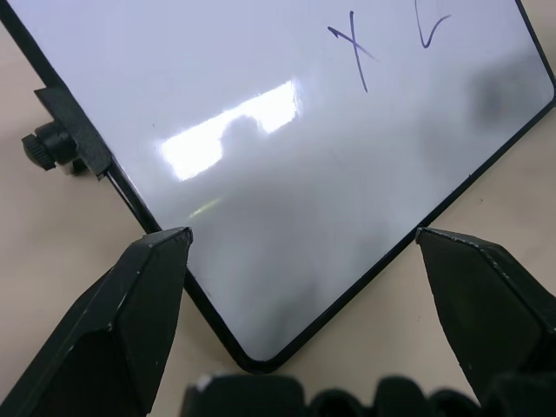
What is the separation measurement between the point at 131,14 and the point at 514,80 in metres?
0.238

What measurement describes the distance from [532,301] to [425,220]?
4.86 inches

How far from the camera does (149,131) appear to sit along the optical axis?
5.01 inches

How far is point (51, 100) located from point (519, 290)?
5.36 inches

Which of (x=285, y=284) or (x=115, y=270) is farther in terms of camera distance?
(x=285, y=284)

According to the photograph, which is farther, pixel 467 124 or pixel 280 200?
pixel 467 124

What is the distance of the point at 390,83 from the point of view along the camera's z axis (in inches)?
7.10

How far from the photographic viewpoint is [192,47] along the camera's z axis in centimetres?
13.7

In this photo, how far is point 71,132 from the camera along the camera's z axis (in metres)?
0.109

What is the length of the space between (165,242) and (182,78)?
0.079 metres

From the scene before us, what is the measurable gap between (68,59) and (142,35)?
0.092 ft

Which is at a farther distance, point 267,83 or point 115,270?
point 267,83

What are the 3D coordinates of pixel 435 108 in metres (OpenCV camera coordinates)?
(0.090, -0.058, 0.193)

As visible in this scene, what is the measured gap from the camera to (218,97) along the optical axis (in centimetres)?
14.0

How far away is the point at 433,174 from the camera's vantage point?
7.39 inches

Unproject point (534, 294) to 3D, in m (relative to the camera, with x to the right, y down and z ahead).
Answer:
(0.049, 0.016, 0.064)

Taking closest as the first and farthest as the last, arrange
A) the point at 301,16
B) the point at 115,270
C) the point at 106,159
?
the point at 115,270
the point at 106,159
the point at 301,16

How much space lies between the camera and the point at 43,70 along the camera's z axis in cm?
11.5

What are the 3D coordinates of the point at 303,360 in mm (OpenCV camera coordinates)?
(11, 63, 143)

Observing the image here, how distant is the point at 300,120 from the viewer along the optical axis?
15.6 cm

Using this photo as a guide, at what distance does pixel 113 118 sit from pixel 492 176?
0.206 m

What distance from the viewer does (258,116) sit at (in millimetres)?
148

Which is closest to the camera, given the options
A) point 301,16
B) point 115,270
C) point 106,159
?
point 115,270
